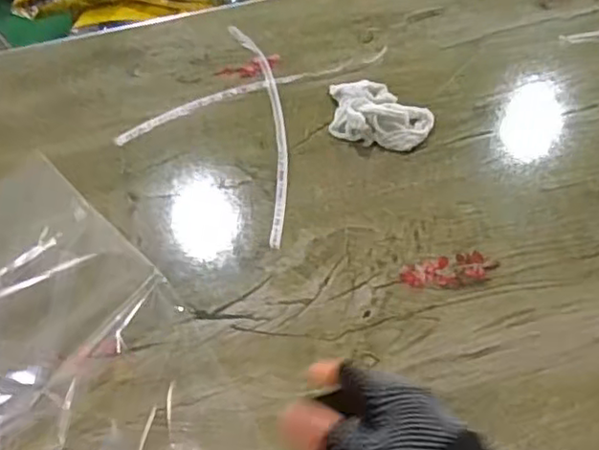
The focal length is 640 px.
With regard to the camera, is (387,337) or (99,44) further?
(99,44)

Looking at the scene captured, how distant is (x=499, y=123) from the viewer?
0.597 meters

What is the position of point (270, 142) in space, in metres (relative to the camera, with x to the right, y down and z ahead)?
(-0.027, -0.076, 0.583)

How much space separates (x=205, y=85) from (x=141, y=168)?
12.3 centimetres

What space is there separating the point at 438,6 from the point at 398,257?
0.328 meters

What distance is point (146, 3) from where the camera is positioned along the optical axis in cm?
115.9

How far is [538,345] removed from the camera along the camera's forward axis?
0.471 metres

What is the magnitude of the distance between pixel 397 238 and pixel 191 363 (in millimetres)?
191

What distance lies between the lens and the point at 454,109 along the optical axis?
60.8 centimetres

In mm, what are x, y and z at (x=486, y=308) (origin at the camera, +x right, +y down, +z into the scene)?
(137, 62, 486)

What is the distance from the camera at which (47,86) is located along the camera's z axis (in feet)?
2.061

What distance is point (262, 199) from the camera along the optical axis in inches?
21.60

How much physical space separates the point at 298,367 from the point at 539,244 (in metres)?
0.216

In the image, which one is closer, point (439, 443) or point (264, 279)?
point (439, 443)

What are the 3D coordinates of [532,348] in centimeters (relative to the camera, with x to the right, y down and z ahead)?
(16.3, 8.7, 46.9)

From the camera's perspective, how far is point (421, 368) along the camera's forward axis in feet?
1.509

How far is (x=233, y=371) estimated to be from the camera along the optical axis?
1.503 ft

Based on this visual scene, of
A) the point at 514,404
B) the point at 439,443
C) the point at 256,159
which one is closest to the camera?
the point at 439,443

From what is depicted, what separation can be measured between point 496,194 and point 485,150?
1.95 inches

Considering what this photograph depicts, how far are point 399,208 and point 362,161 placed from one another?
57 mm

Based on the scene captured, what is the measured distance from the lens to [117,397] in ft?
1.442

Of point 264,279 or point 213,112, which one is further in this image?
point 213,112

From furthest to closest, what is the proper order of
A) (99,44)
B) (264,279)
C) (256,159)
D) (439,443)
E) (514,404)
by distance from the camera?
1. (99,44)
2. (256,159)
3. (264,279)
4. (514,404)
5. (439,443)
